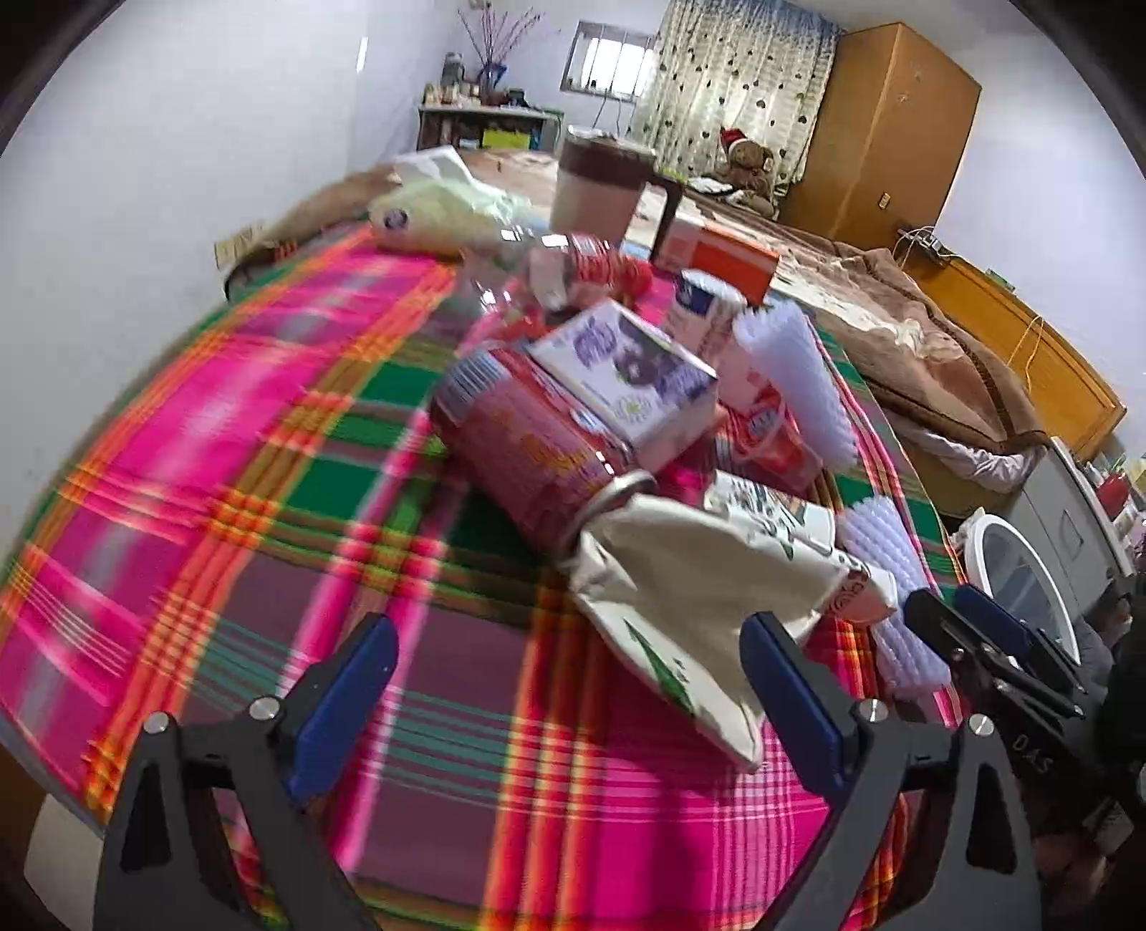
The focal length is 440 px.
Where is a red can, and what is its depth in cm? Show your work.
Location: (527, 441)
Endpoints: (482, 489), (579, 401)
Size in pixels = √((579 - 482)² + (489 - 401)²) = 131 px
Actual size ≈ 4.6 cm
Depth = focal length · actual size / size in pixels = 440 · 4.6 / 131 = 15.5 cm
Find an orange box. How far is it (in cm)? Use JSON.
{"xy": [694, 243], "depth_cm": 38.8}
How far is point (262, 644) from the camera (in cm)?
11.6
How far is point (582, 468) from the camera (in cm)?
13.6
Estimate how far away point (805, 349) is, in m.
0.189
